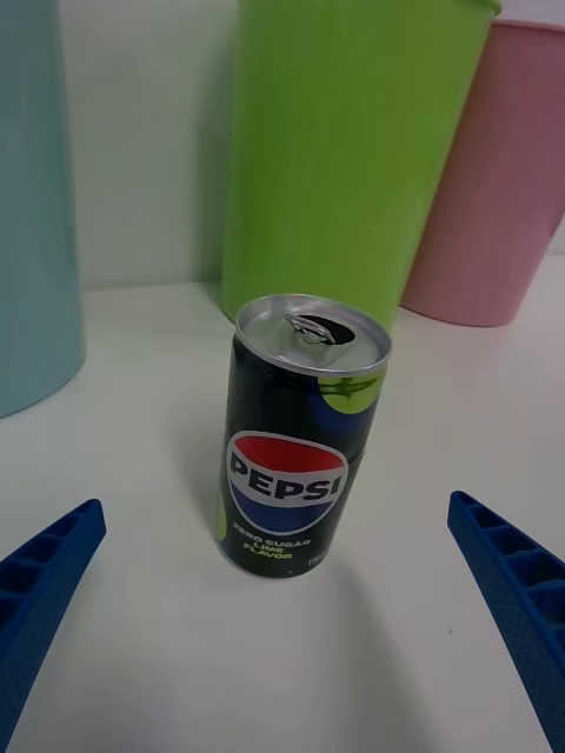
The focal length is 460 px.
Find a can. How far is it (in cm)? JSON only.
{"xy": [303, 398], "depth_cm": 13.7}
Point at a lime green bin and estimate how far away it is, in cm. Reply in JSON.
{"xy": [341, 142], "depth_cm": 27.2}
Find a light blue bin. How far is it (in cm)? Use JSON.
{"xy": [41, 341], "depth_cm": 24.6}
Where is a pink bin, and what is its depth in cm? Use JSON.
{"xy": [500, 194], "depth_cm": 36.9}
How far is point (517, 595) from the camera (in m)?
0.103
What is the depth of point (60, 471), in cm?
22.3
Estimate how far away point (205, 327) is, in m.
0.362
